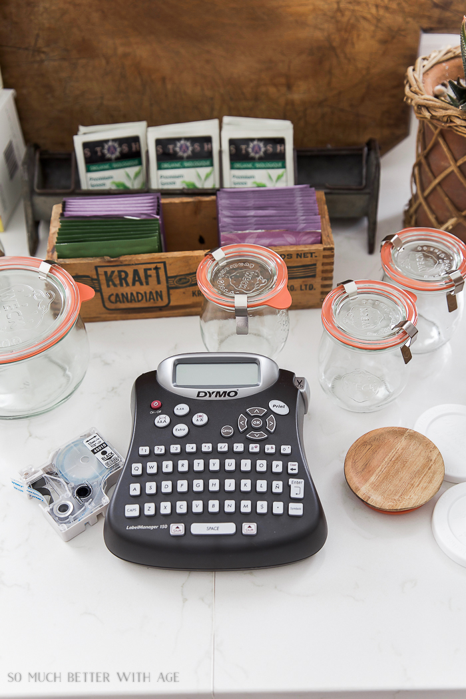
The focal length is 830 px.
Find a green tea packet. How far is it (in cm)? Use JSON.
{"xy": [108, 247], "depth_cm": 72.1}
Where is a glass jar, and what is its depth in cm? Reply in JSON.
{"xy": [366, 344], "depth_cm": 62.7}
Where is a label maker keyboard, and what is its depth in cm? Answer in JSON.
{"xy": [215, 468], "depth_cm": 60.7}
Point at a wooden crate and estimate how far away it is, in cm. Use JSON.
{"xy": [181, 267], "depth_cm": 72.6}
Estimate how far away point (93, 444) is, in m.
0.650
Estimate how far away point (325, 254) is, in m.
0.724
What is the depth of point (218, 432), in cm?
62.6
